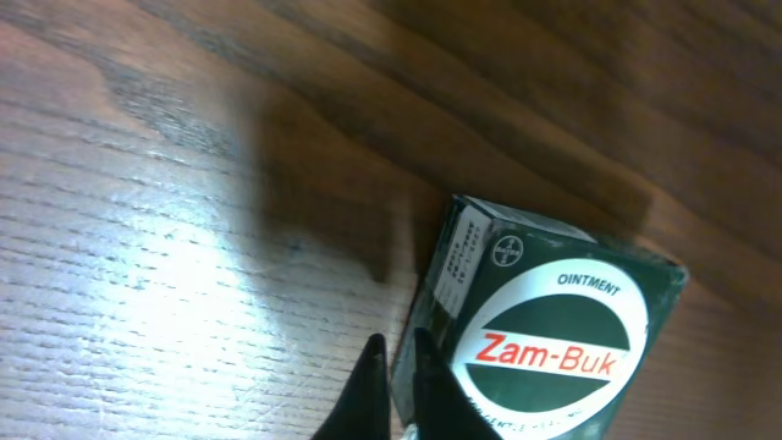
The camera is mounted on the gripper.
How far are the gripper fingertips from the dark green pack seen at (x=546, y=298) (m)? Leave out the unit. 0.041
